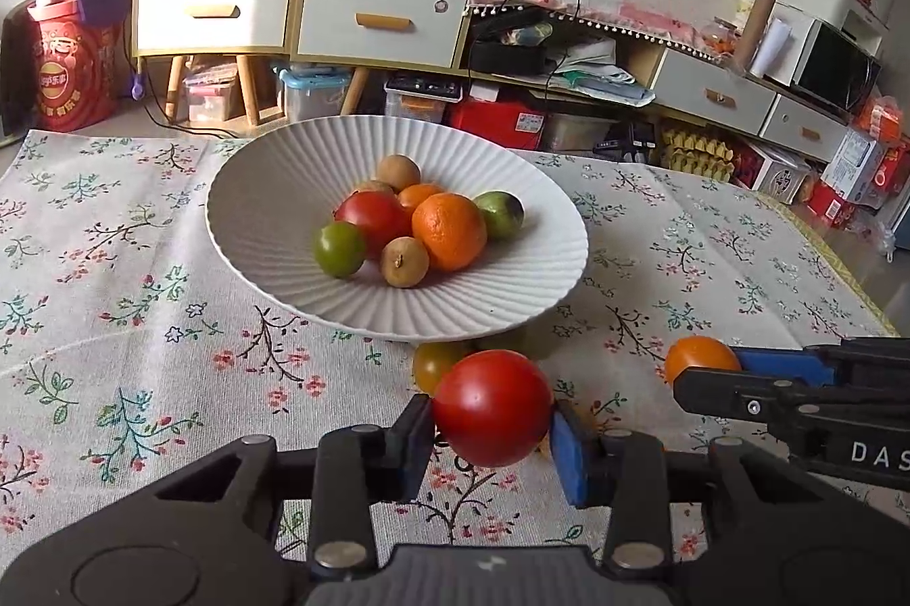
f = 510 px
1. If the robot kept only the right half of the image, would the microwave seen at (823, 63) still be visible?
yes
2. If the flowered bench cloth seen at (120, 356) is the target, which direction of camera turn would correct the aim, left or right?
left
